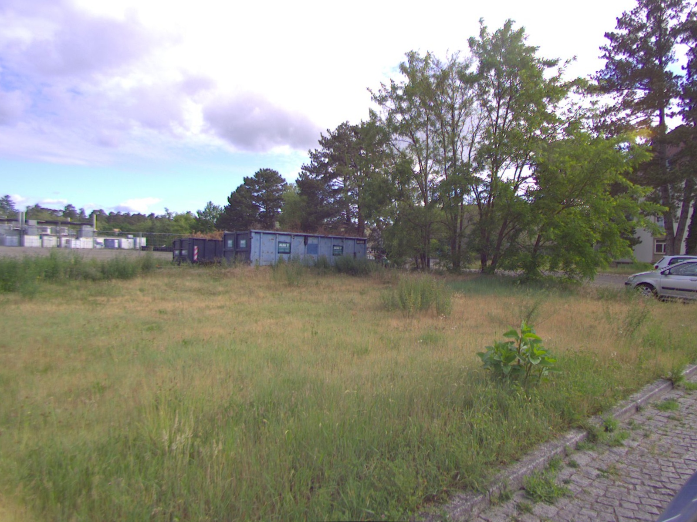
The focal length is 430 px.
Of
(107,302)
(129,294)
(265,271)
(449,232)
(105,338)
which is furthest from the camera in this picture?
(449,232)

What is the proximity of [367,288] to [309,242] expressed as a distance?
6724 mm

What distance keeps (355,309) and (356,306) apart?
28cm

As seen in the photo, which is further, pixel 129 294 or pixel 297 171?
pixel 297 171

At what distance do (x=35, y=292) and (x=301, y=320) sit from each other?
620cm

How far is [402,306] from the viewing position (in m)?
9.73

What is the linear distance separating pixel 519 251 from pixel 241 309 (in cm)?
1100

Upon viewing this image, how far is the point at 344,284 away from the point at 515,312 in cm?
596

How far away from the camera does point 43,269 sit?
11931mm

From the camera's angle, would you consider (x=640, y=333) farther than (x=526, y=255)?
No

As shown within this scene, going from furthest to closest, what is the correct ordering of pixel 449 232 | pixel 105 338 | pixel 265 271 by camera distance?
1. pixel 449 232
2. pixel 265 271
3. pixel 105 338

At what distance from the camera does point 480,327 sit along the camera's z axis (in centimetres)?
801

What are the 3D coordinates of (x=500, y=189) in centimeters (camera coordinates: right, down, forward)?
(484, -217, 1352)

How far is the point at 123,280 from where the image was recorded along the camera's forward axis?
1278cm

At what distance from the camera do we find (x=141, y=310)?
30.0 feet

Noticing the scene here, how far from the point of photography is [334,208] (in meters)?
54.3

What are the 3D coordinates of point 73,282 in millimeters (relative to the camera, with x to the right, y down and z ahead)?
(-7297, 561, 11764)

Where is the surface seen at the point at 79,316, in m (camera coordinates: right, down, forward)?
(-4.81, 0.95, 7.92)

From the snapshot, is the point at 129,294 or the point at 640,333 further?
the point at 129,294

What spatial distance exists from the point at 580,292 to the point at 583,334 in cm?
691

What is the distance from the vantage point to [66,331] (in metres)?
6.69

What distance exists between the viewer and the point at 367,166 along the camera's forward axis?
19.4 meters

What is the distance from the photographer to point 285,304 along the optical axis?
32.5 feet
